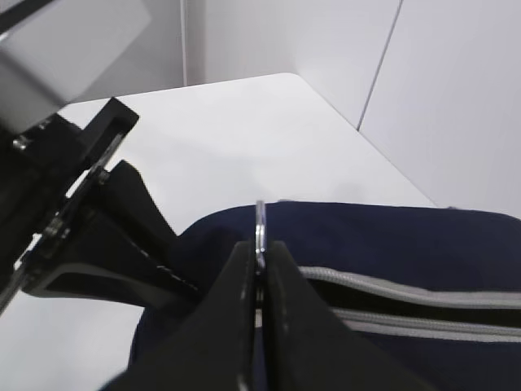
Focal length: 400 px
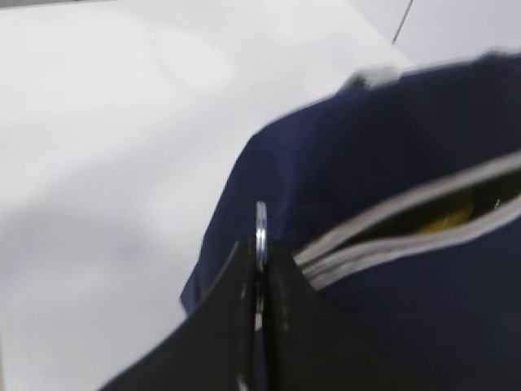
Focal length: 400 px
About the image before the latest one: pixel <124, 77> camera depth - 1.159 m
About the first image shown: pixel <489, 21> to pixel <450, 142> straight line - 0.143 m
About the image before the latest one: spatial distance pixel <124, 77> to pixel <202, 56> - 0.233 m
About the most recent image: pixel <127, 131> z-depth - 0.470 m
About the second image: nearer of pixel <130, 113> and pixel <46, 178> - pixel <46, 178>
